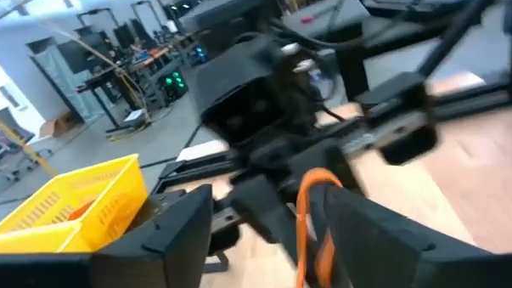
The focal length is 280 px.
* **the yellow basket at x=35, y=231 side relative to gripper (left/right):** Left.
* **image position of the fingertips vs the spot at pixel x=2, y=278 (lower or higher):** Higher.
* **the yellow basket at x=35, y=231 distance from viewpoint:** 25.9 cm.
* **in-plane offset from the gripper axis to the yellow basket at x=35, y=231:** Left: 20.9 cm, down: 11.0 cm.
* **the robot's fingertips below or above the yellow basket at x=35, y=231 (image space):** Above.
